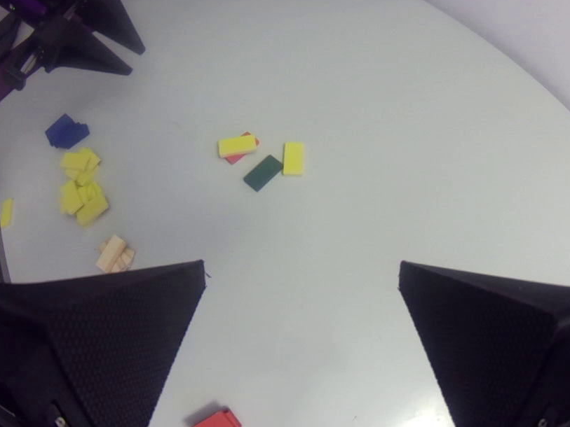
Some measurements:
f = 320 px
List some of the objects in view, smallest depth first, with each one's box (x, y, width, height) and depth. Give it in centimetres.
yellow block: [60, 181, 23, 33], 29.5 cm
yellow block: [76, 194, 33, 33], 30.2 cm
yellow block: [60, 152, 30, 20], 31.3 cm
blue block: [46, 114, 44, 35], 34.1 cm
dark green block: [243, 155, 40, 37], 34.8 cm
yellow block: [218, 135, 39, 23], 35.4 cm
yellow block: [282, 142, 22, 34], 35.5 cm

